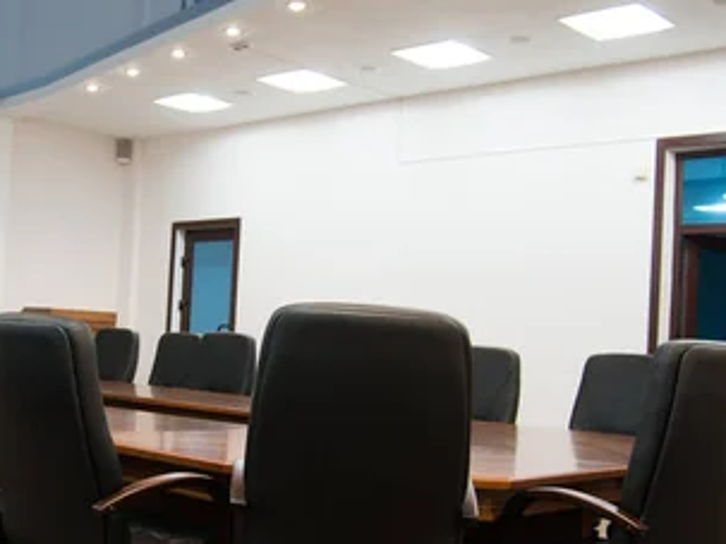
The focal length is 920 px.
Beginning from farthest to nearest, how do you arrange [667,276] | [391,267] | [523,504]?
[391,267]
[667,276]
[523,504]

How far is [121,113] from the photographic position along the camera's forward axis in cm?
903

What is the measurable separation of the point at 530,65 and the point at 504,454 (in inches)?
194

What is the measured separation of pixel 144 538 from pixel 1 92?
7756mm

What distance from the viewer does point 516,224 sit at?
24.4ft

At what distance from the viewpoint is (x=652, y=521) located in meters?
2.17

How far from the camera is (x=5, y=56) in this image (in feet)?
26.4

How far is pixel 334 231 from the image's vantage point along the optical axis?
338 inches

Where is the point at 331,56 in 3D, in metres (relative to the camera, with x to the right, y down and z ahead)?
(-0.25, -1.61, 6.98)

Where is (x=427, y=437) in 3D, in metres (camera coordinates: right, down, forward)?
(0.13, 0.34, 1.89)

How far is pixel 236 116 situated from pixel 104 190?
205 centimetres

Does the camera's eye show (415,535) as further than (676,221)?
No

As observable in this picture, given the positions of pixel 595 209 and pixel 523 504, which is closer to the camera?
pixel 523 504

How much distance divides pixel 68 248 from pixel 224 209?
183cm

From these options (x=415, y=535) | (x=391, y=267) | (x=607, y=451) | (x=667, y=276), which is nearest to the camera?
(x=415, y=535)

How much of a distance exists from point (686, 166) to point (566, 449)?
14.3ft

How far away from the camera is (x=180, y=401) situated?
411 centimetres

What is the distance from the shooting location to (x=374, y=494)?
1886 millimetres

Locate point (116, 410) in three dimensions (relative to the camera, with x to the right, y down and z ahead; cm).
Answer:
(-95, 54, 344)

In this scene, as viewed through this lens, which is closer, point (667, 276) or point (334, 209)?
point (667, 276)

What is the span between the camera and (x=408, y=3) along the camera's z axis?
5.81m

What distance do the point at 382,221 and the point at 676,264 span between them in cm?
252

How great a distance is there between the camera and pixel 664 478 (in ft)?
7.11
